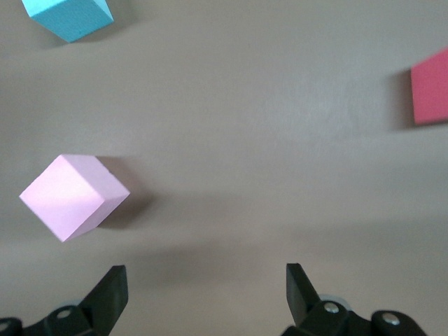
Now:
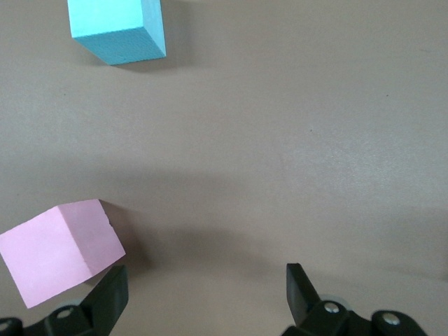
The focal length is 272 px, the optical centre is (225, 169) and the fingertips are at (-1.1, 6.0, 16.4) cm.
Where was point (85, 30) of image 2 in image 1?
[38, 6]
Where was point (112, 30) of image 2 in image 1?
[60, 1]
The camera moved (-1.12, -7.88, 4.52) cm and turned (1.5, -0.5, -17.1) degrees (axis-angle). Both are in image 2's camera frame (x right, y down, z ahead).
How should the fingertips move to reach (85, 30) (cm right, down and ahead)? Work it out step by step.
In image 1: (38, 6)
Lens distortion: small
With the camera's turn undone = (38, 6) rotated by (-1.5, 0.5, 17.1) degrees = (98, -30)
Disparity in y = -30 − 30 = -60 px
Pixels from centre = -30 − 169 = -199 px
Depth = (focal length × move down − pixels from centre × move ahead) / disparity = (272 × (-7.88) − (-199) × 4.52) / (-60) = (-2143.36 − (-899.48)) / (-60) = -1243.88 / (-60) = 20.7 cm
Right of the camera ≈ -10.8 cm
Down from the camera ≈ -10.7 cm
Offset = (right, down, depth) − fingertips = (-10.8, -10.7, 20.7) − (-1.1, 6.0, 16.4) = (-9.7, -16.7, 4.3) cm
Between the fingers? no
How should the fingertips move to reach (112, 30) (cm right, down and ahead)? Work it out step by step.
In image 1: (60, 1)
Lens distortion: small
With the camera's turn undone = (60, 1) rotated by (-1.5, 0.5, 17.1) degrees = (120, -28)
Disparity in y = -28 − 30 = -58 px
Pixels from centre = -28 − 169 = -197 px
Depth = (focal length × move down − pixels from centre × move ahead) / disparity = (272 × (-7.88) − (-197) × 4.52) / (-58) = (-2143.36 − (-890.44)) / (-58) = -1252.92 / (-58) = 21.6 cm
Right of the camera ≈ -9.1 cm
Down from the camera ≈ -11.2 cm
Offset = (right, down, depth) − fingertips = (-9.1, -11.2, 21.6) − (-1.1, 6.0, 16.4) = (-8.0, -17.2, 5.2) cm
Between the fingers? no
